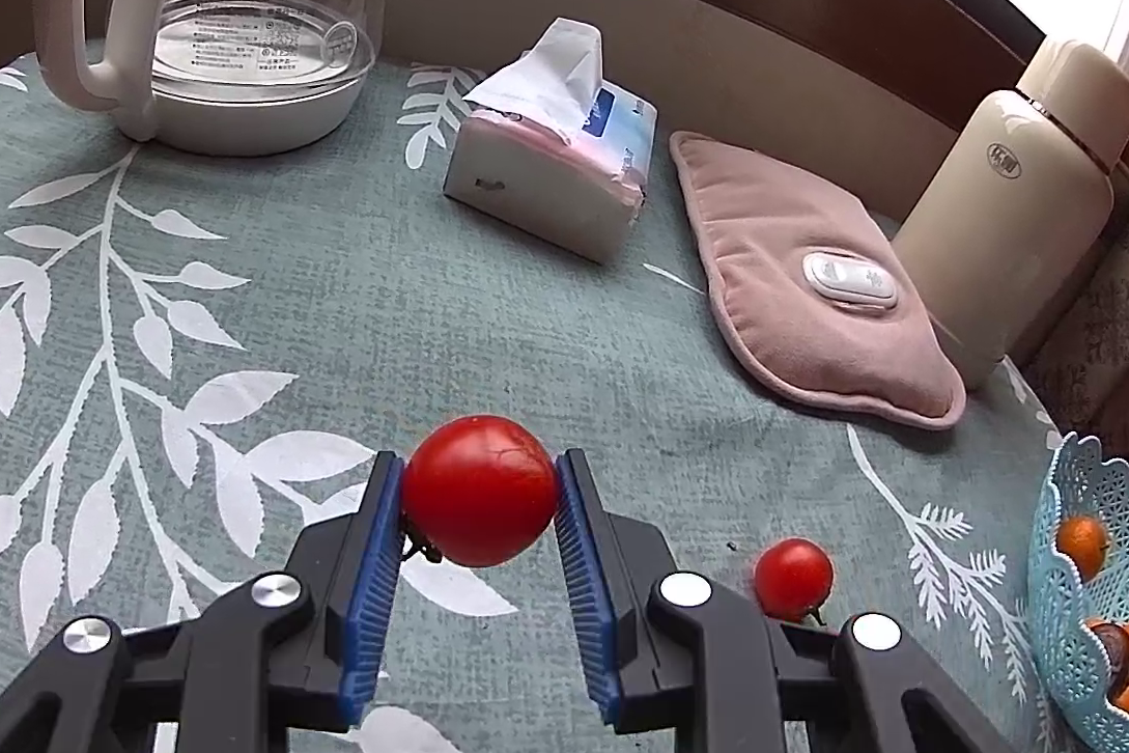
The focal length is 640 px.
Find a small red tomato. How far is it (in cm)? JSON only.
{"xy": [477, 490], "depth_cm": 10.8}
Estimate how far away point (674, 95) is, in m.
0.50
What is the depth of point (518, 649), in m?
0.16
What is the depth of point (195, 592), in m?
0.14
